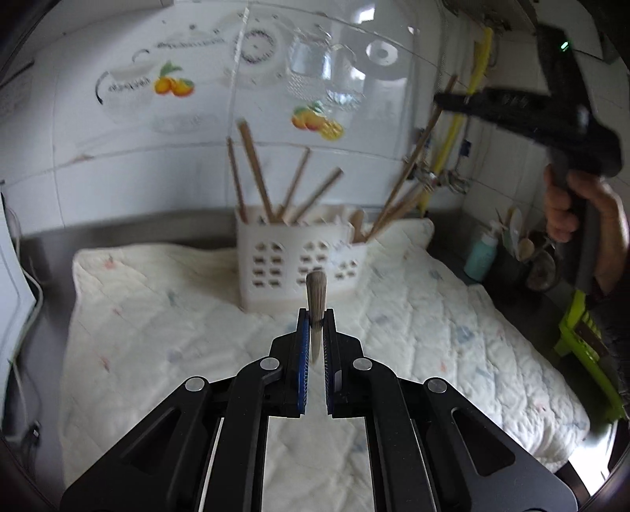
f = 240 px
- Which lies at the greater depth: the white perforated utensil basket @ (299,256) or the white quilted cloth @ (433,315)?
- the white quilted cloth
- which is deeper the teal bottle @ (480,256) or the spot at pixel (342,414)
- the teal bottle @ (480,256)
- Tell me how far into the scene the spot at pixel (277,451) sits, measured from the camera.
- 178 mm
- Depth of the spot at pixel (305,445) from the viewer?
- 189 mm
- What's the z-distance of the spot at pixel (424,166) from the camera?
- 458 mm
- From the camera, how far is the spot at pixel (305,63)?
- 301 mm
